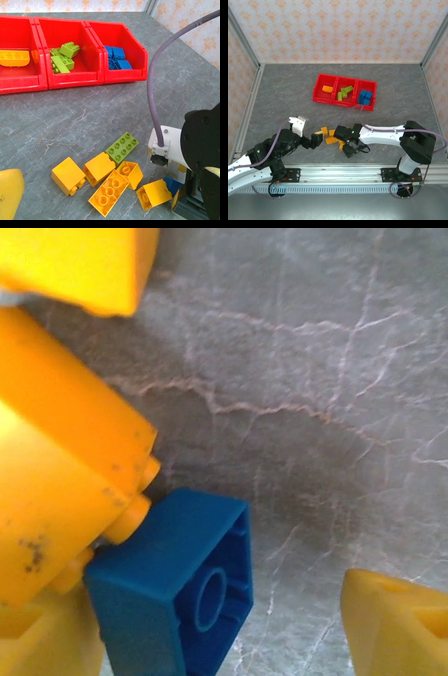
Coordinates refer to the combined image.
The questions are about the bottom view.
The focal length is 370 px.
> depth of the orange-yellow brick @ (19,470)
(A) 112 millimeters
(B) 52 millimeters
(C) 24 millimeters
(B) 52 millimeters
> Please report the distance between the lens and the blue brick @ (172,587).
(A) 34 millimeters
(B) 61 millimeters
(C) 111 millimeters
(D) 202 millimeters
(B) 61 millimeters
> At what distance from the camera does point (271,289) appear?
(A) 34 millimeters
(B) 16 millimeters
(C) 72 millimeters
(C) 72 millimeters
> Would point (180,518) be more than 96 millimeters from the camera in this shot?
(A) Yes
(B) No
(B) No
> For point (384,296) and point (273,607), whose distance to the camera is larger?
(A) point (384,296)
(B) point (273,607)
(B) point (273,607)
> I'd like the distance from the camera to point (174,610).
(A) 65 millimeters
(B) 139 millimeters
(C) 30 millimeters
(A) 65 millimeters
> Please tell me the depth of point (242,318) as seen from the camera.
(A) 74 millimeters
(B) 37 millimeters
(A) 74 millimeters
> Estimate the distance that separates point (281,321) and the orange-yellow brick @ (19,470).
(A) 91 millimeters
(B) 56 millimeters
(B) 56 millimeters
